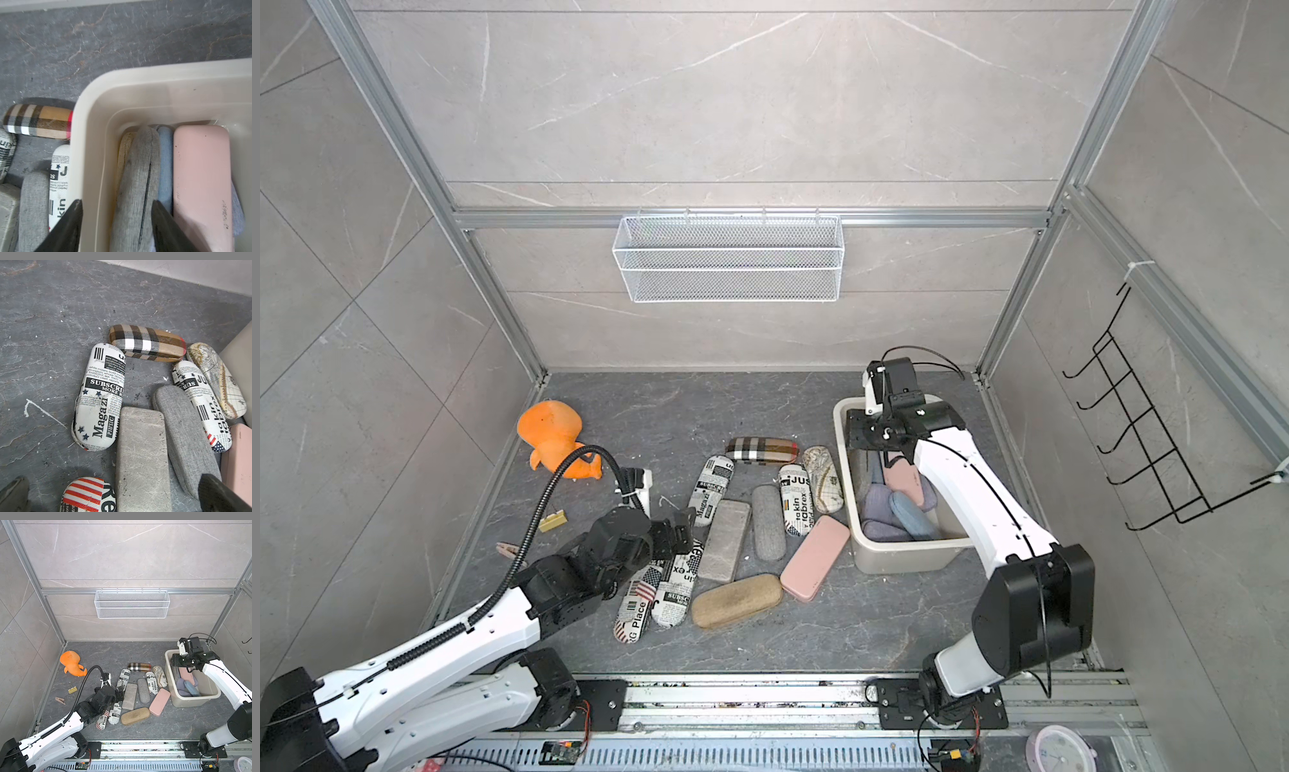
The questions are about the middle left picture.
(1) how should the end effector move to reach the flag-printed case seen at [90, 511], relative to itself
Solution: Relative to the jaws and in their own frame, the flag-printed case seen at [90, 511] is 1.0 inches left, 3.9 inches down and 1.8 inches forward.
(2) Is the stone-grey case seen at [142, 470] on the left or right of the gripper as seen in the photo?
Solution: In this image, the stone-grey case seen at [142, 470] sits on the gripper's right.
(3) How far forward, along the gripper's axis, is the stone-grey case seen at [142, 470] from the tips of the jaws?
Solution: Along the gripper's pointing direction, the stone-grey case seen at [142, 470] lies ahead of the fingertips by 3.5 inches.
